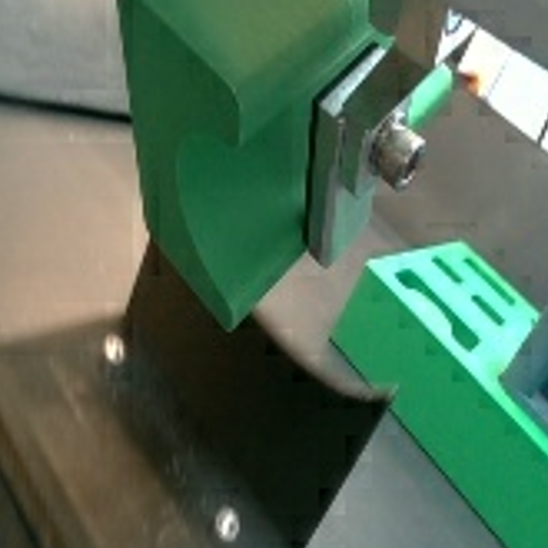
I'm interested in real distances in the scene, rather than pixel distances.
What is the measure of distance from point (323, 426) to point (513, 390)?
0.563 ft

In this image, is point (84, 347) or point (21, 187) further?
point (21, 187)

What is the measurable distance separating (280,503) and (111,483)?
0.068m

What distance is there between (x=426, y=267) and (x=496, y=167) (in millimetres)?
220

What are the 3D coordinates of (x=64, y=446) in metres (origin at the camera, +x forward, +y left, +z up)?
(0.185, 0.076, -0.047)

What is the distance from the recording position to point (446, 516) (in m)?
0.294

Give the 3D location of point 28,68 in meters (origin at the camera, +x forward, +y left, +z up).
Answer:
(0.350, 0.170, 0.107)

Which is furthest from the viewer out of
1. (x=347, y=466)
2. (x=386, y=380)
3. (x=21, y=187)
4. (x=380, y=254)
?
(x=380, y=254)

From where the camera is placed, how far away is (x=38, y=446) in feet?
0.587

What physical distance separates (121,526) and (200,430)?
0.056m

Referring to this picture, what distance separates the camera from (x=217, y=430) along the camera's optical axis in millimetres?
226

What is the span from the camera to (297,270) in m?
0.409

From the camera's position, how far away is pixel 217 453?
223mm

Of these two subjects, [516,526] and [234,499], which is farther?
[516,526]

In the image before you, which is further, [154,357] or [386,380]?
[386,380]

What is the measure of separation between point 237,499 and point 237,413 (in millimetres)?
26

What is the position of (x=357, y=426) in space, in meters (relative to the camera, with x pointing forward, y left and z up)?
(0.189, -0.030, -0.042)

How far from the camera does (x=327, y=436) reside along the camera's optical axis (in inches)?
7.72

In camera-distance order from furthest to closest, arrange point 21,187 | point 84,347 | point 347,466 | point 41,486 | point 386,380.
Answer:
point 386,380
point 21,187
point 84,347
point 347,466
point 41,486

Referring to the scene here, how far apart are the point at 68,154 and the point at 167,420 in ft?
0.608

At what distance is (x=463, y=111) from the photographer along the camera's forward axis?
58.7 centimetres

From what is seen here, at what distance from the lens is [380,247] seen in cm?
55.6

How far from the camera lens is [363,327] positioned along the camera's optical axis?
34.7 cm
